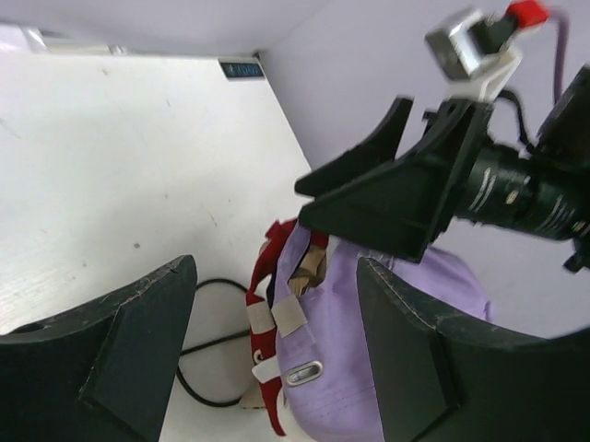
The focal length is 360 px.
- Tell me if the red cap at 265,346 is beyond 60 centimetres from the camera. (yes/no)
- No.
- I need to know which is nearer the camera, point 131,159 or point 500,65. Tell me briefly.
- Looking at point 131,159 and point 500,65, the camera sits closer to point 500,65.
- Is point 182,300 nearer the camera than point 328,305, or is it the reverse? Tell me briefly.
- Comparing point 182,300 and point 328,305, the smaller distance from the camera belongs to point 182,300.
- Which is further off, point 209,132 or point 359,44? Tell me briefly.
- When point 209,132 and point 359,44 are compared by camera distance, the farther is point 359,44.
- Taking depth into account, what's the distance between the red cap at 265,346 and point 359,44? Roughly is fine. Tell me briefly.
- As the crow flies, the red cap at 265,346 to point 359,44 is 56 centimetres.
